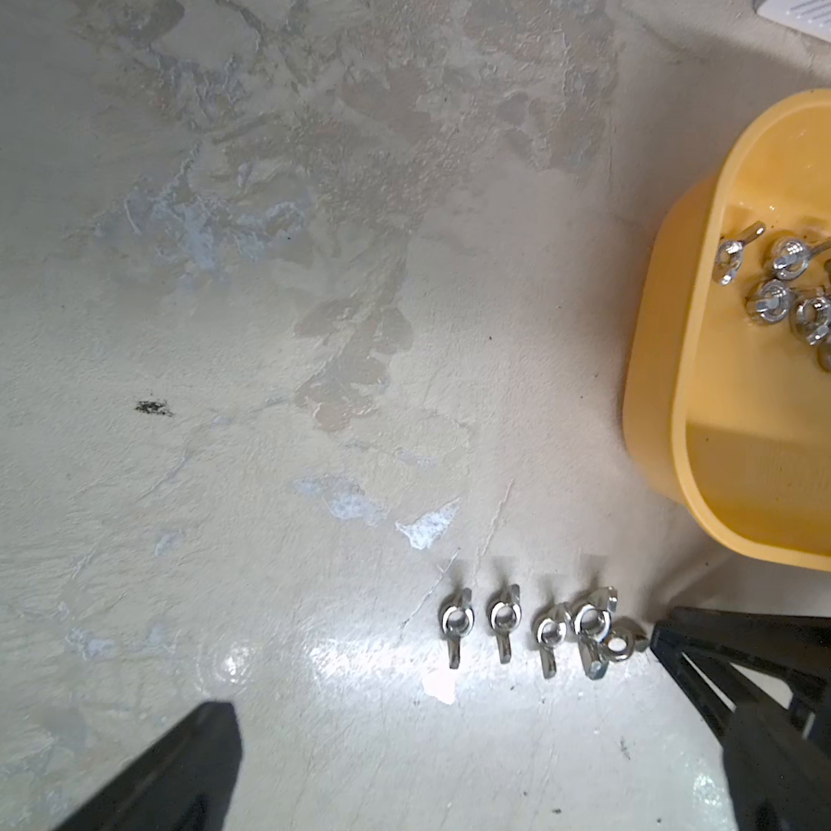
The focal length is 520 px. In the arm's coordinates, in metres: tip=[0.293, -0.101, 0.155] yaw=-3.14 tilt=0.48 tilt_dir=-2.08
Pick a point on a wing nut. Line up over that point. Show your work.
Wing nut: pixel (613, 644)
Spot straight below the gripper: (411, 537)
Offset right in the image ≈ 0.099 m
Offset up in the image ≈ -0.056 m
Image right, in the arm's axes = (cos(yaw), sin(yaw)) = (cos(-3.14), sin(-3.14)) = (-1.000, -0.002)
Image up, in the arm's axes = (-sin(yaw), cos(yaw)) = (0.002, -1.000)
Move = offset right × image right + offset up × image up = 0.099 × (-1.000, -0.002) + (-0.056) × (0.002, -1.000) = (-0.099, 0.056) m
New position = tip + move = (0.293, -0.101) + (-0.099, 0.056) = (0.194, -0.045) m
Length of the move = √((-0.099)² + 0.056²) = 0.114 m
Already lined up (within 0.02 m)? 0.114 ≥ 0.02, so no
